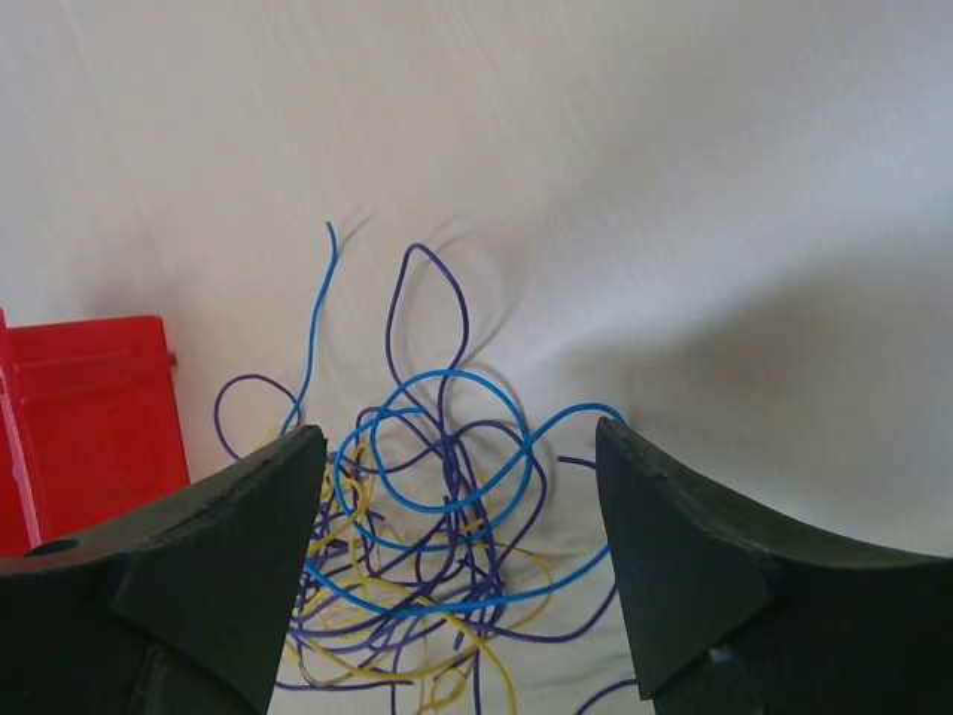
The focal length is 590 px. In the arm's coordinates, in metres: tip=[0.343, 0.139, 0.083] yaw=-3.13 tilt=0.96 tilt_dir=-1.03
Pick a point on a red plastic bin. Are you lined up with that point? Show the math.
Red plastic bin: at (87, 398)
Going straight down, the gripper lands at: (562, 407)
Error right in the picture: about -0.233 m
Error up in the picture: about -0.009 m
Picture right, in the arm's axes = (cos(yaw), sin(yaw)) = (cos(-3.13), sin(-3.13)) = (-1.000, -0.012)
Picture up, in the arm's axes = (-sin(yaw), cos(yaw)) = (0.012, -1.000)
Move = error right * picture right + error up * picture up = -0.233 * (-1.000, -0.012) + (-0.009) * (0.012, -1.000) = (0.233, 0.012) m
Goal = tip + move = (0.343, 0.139) + (0.233, 0.012) = (0.576, 0.151) m
Distance to move = sqrt(0.233^2 + 0.012^2) = 0.233 m
Lined up (within 0.02 m)? 0.233 >= 0.02, so no
